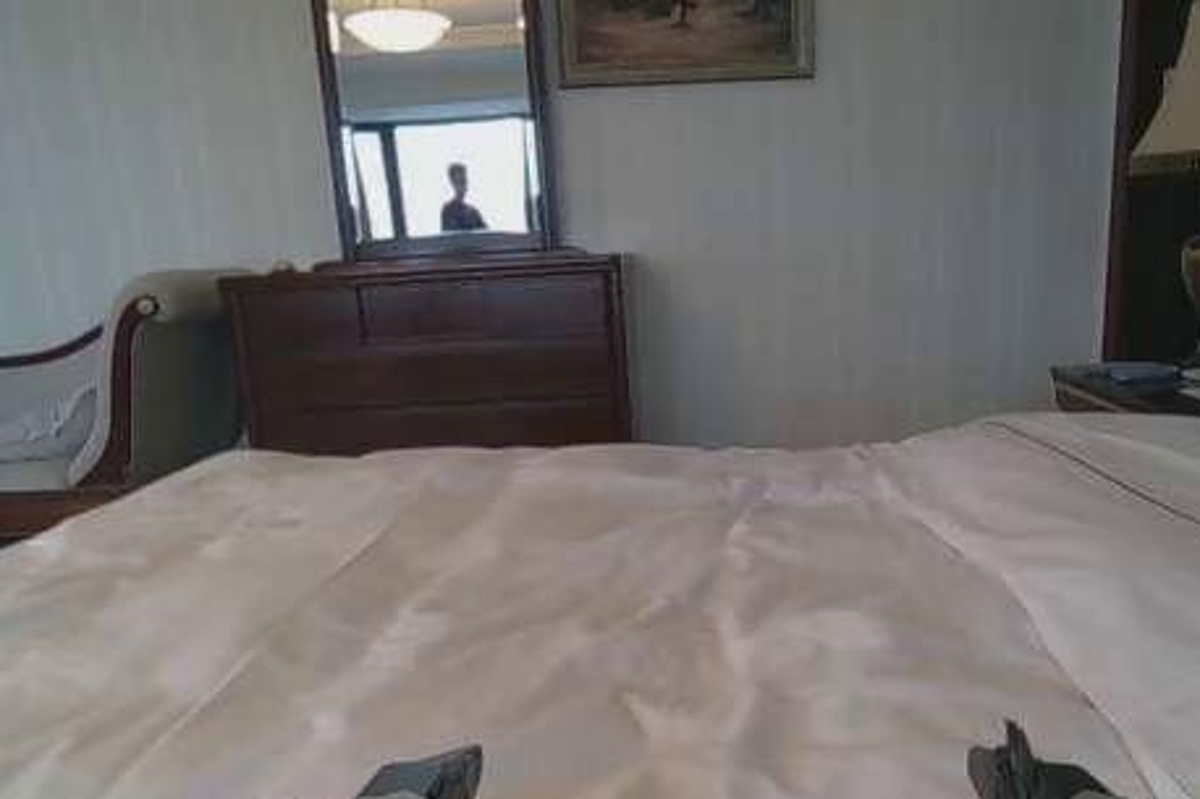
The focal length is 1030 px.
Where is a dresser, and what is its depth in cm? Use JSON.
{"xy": [501, 347], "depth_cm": 298.1}
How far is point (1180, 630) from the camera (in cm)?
65.6
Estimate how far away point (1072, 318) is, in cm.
340.8
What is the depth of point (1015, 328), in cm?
342.0
